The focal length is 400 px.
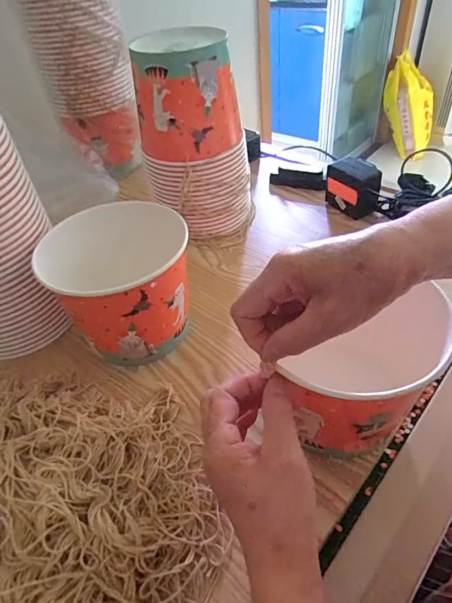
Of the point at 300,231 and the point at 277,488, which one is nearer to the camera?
the point at 277,488

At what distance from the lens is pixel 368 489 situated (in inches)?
14.54

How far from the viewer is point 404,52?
210.5 centimetres

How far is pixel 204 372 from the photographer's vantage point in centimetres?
46.0

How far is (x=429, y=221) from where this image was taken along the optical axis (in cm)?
24.1

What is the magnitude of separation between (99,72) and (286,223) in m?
0.41

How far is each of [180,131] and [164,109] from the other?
33 millimetres

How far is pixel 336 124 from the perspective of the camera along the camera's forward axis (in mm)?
2147

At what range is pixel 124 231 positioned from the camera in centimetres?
48.0

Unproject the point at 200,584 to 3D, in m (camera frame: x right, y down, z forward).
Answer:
(-0.019, 0.218, 0.308)

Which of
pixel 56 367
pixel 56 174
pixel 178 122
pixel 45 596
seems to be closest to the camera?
pixel 45 596

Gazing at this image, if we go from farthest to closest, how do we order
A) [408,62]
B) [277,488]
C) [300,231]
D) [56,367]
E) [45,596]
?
1. [408,62]
2. [300,231]
3. [56,367]
4. [45,596]
5. [277,488]

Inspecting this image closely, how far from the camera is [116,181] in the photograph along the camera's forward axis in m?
0.77

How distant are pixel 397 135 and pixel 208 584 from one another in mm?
2662

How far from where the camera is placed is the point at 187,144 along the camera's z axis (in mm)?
545

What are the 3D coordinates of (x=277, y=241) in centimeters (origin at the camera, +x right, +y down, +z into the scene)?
(8.1, -9.4, 62.6)

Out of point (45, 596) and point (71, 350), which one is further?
point (71, 350)

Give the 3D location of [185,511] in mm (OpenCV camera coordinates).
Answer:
(-34, 177, 336)

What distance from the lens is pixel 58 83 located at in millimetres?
687

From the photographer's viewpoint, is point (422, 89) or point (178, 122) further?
point (422, 89)

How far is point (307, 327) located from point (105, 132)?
2.198 feet

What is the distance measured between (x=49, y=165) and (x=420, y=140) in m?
2.39

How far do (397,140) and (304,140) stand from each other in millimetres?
559
